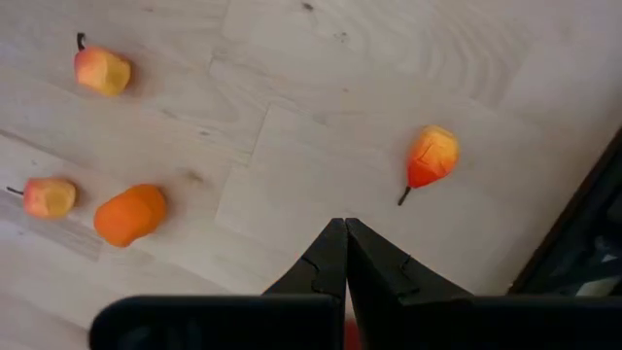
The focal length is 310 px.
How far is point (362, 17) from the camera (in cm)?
18.0
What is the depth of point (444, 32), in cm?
17.7
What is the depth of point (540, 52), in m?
0.173
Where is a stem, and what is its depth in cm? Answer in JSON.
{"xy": [81, 37], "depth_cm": 20.4}
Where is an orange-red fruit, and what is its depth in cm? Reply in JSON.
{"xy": [49, 192], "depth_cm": 21.2}
